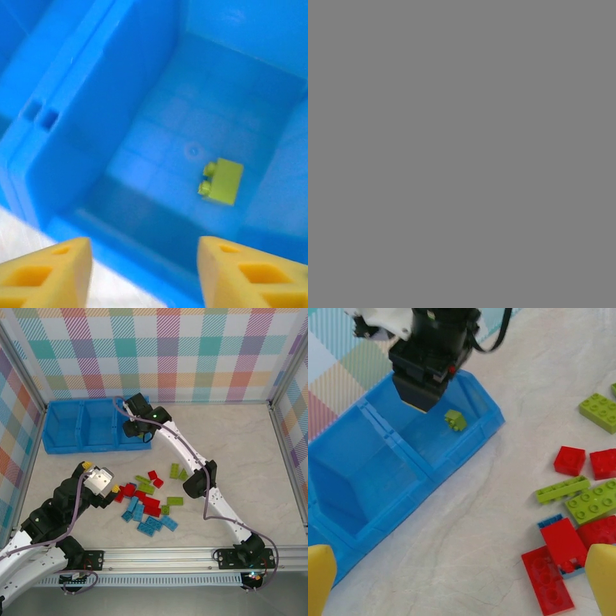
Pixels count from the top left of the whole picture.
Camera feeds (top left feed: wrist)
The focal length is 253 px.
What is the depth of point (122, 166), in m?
0.231
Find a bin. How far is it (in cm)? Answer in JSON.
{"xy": [156, 147], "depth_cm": 23.2}
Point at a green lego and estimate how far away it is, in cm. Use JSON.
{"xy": [222, 182], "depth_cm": 19.1}
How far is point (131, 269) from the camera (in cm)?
16.1
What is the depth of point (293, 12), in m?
0.182
